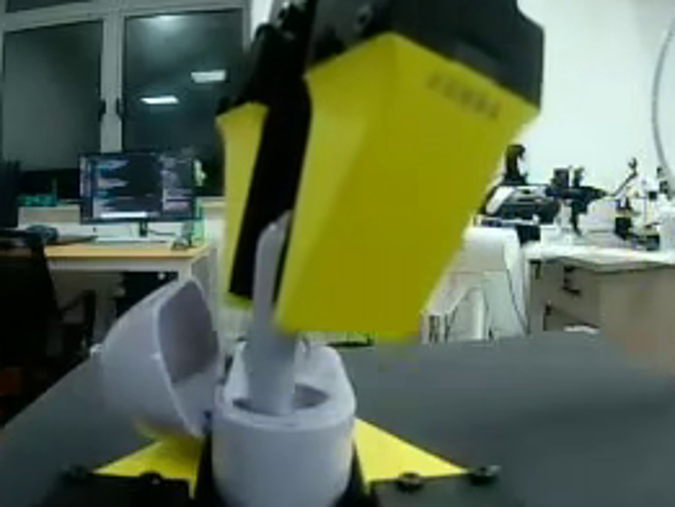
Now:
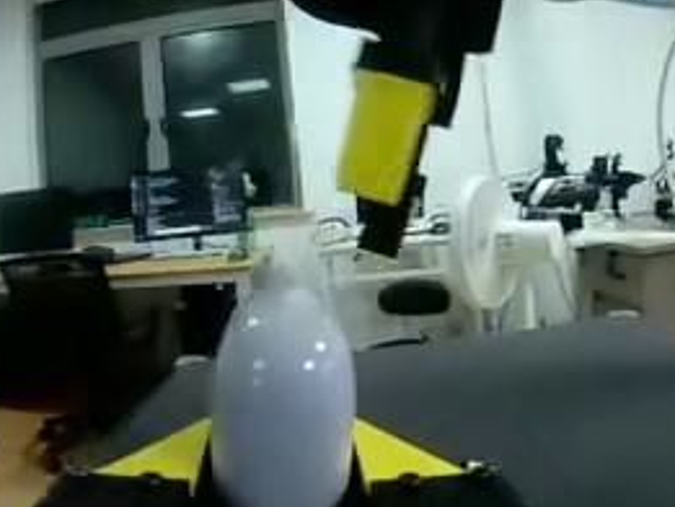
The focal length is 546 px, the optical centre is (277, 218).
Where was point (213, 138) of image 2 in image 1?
[168, 124]
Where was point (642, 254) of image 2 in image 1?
[600, 271]
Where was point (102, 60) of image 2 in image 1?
[64, 37]
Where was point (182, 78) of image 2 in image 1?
[142, 61]
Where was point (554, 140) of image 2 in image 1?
[516, 150]
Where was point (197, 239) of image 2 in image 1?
[143, 225]
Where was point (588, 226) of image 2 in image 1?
[545, 238]
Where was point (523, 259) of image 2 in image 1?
[476, 268]
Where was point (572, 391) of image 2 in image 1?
[524, 409]
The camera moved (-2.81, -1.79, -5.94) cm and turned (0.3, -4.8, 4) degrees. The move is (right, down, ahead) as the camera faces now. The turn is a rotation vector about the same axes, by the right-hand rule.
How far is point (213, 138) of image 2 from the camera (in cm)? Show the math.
In image 1: (168, 124)
Lens distortion: small
Corrected for the turn = (168, 124) rotated by (-0.3, 4.8, -4) degrees = (209, 134)
Parallax in x = 209 - 213 = -4 px, too small to triangulate
Estimated depth: about 311.7 cm
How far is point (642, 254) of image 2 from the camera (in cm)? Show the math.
In image 1: (600, 271)
Lens distortion: too large to triangulate
Estimated depth: about 132.4 cm
